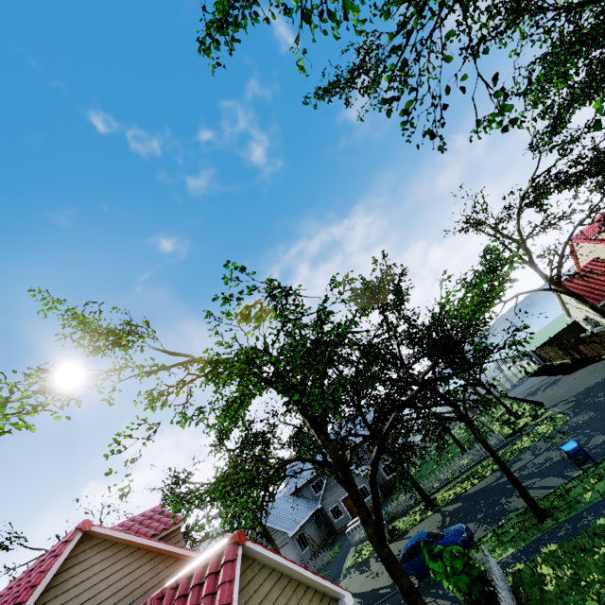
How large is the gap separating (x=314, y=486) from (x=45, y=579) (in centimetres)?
3546

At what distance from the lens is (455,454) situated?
3105 cm

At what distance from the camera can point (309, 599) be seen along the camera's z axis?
8555 mm

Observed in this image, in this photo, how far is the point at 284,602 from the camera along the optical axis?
787 centimetres

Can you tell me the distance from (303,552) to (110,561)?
90.4 ft

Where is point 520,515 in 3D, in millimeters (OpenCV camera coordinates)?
(10270, 10047, 14258)

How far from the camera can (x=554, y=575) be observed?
9812 mm

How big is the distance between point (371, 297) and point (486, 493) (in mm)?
15353

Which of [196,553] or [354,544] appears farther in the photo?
[354,544]

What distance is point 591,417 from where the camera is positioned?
18.4 m

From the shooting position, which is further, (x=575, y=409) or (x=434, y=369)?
(x=575, y=409)

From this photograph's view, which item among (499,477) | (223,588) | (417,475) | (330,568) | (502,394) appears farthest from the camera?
(417,475)

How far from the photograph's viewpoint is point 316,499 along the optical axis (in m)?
38.2

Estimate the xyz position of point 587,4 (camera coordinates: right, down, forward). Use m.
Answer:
(14.76, -15.44, 15.66)

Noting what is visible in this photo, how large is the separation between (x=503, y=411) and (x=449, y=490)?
50.3 feet

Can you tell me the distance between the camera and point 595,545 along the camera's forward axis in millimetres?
9875

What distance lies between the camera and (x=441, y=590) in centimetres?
1320

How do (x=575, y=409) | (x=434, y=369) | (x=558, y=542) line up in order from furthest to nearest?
(x=575, y=409), (x=434, y=369), (x=558, y=542)

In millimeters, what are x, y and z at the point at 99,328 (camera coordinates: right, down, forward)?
(-6399, 820, 9547)

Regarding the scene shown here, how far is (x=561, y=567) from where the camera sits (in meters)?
10.0

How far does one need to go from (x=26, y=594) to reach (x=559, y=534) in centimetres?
1734

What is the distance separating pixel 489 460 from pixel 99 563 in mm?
25186

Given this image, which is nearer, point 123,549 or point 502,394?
point 502,394
